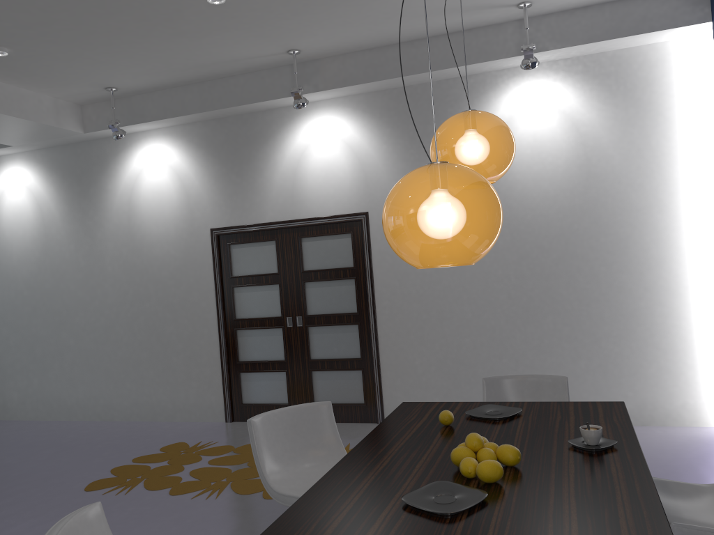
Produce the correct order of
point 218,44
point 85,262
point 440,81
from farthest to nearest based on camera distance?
point 85,262
point 440,81
point 218,44

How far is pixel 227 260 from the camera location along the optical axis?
6515mm

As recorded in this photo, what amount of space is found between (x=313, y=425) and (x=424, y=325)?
8.50 ft

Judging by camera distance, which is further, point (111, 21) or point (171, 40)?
point (171, 40)

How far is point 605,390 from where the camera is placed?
533cm

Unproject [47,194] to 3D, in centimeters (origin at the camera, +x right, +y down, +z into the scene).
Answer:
(-363, -86, 724)

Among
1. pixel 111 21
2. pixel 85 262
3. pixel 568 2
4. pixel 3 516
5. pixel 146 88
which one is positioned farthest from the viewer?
pixel 85 262

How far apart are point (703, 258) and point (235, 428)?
4575 mm

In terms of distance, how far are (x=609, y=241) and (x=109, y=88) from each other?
4932 mm

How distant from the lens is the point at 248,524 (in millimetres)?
3830

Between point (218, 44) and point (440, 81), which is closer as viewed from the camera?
point (218, 44)

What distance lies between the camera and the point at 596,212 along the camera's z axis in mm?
5315

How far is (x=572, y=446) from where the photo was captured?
2.40 meters

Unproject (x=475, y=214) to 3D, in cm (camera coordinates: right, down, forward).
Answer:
(32, -15, 169)

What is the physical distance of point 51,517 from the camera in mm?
4206

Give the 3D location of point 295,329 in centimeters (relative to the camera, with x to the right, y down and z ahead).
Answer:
(-63, 63, 629)

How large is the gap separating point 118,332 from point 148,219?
1.33 meters

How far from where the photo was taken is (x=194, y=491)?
14.8 ft

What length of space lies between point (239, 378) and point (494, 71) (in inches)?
155

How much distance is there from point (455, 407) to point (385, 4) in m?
3.11

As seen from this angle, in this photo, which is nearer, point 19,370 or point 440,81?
point 440,81

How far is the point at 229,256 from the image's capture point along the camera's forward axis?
6.50 meters

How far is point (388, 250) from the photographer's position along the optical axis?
5920mm
